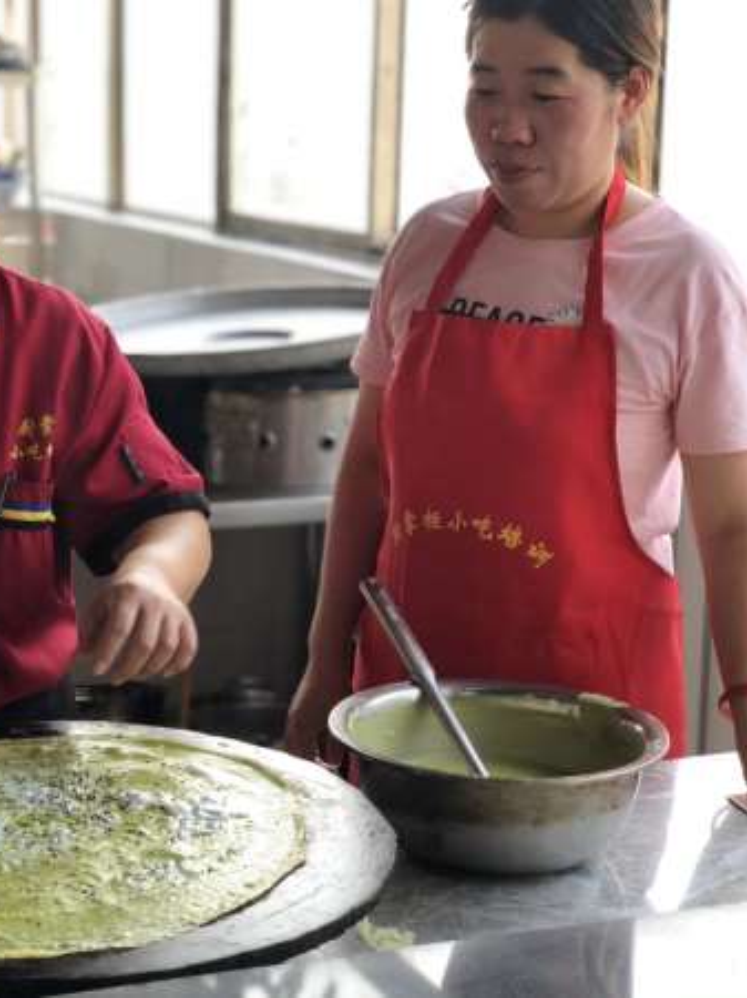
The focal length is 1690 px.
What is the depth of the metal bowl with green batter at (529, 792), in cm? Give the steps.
Opposite edges: (331, 734), (668, 736)
Real span ≈ 26.7 cm
Apparent span = √((668 - 331)² + (736 - 734)²) = 337 px
Distance from the camera = focal length × real span / apparent span = 1690 × 26.7 / 337 = 133.9 cm
